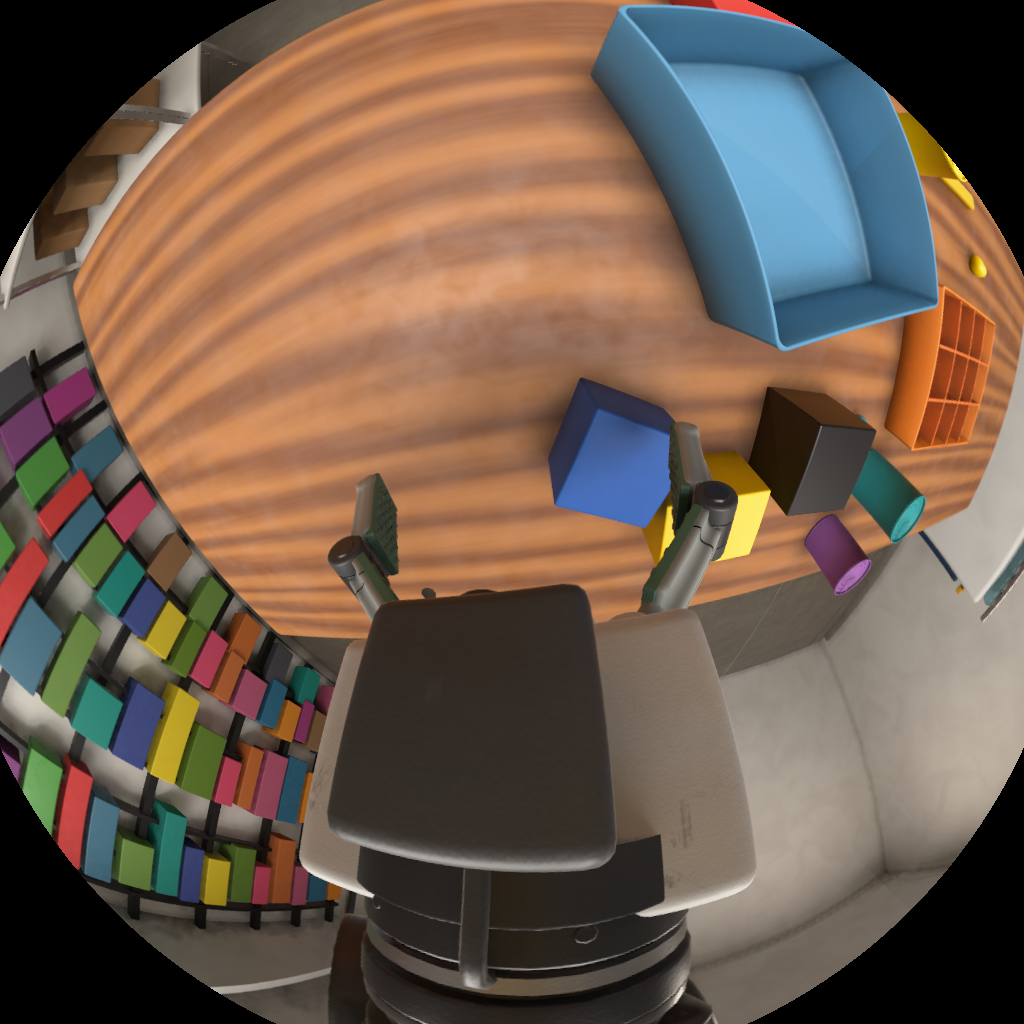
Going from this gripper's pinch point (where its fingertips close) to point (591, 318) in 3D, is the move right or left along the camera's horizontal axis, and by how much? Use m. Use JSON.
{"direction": "right", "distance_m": 0.046}

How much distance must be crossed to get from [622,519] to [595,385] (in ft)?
0.30

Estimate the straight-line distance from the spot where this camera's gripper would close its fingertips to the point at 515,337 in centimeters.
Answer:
10.2

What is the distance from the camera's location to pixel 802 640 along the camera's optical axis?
242.7 cm

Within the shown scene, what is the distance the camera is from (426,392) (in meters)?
0.23

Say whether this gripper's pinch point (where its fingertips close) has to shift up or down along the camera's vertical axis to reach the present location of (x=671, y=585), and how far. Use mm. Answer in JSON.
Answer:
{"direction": "down", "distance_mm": 40}

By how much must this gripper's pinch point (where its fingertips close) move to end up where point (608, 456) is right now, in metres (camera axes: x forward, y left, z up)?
(0.032, -0.050, 0.011)

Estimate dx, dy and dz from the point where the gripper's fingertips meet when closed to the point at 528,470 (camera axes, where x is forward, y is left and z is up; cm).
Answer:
(11.0, -0.8, 1.1)

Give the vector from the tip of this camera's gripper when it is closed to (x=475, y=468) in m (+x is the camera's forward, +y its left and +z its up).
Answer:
(0.110, 0.034, 0.013)

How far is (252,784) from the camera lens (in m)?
1.23

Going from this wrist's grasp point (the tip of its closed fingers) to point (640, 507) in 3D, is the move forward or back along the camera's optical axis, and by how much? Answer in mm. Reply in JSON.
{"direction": "forward", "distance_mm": 56}

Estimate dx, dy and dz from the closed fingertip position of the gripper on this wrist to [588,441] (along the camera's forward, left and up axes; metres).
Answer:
(0.027, -0.037, 0.018)

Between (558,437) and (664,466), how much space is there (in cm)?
8.0

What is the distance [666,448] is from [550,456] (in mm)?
91

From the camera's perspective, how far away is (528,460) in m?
0.26

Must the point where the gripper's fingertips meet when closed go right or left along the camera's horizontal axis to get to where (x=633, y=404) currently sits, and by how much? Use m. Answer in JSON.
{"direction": "right", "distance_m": 0.073}

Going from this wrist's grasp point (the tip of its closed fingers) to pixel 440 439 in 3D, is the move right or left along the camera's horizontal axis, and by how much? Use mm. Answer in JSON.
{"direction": "left", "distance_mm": 60}

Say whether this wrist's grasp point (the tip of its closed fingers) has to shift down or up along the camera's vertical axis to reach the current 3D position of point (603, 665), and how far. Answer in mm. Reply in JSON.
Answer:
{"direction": "down", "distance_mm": 48}

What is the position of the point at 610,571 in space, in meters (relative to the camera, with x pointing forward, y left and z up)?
(0.343, -0.104, -0.063)

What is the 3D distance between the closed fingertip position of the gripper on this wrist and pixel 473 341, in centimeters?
10.6
